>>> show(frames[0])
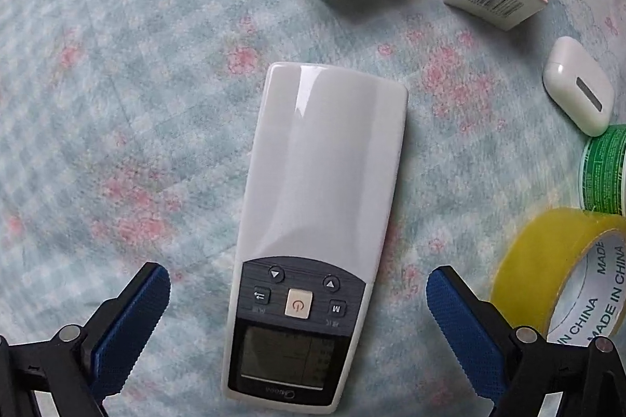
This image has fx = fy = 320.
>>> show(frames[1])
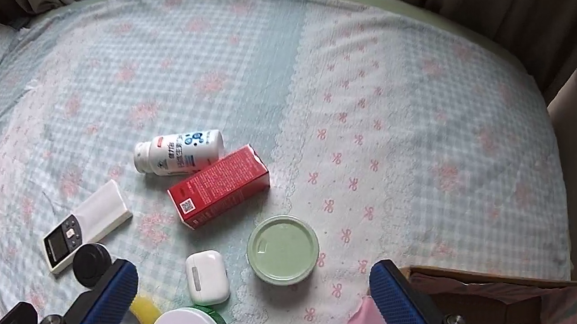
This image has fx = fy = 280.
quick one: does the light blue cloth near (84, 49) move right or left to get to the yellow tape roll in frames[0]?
right

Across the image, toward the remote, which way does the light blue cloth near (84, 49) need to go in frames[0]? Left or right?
right

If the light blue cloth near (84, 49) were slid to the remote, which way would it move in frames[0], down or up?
down

